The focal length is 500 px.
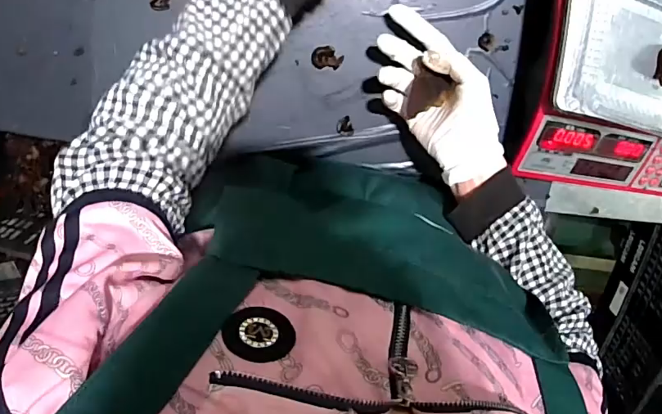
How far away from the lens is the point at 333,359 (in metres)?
0.222

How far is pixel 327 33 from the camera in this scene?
0.501 metres

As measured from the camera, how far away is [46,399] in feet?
0.551

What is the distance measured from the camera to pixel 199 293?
23.9 cm

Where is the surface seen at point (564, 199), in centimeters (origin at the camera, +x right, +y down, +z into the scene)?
(28.9, 0.2, 57.3)

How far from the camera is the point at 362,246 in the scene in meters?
0.284

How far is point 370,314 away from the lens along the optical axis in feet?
0.835

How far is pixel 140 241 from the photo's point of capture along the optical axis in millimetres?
284

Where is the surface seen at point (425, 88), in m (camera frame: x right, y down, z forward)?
(0.091, -0.107, 0.458)

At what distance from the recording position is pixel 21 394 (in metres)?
0.166

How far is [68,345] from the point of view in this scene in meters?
0.184

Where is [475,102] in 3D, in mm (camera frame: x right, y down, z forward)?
(130, -87, 426)
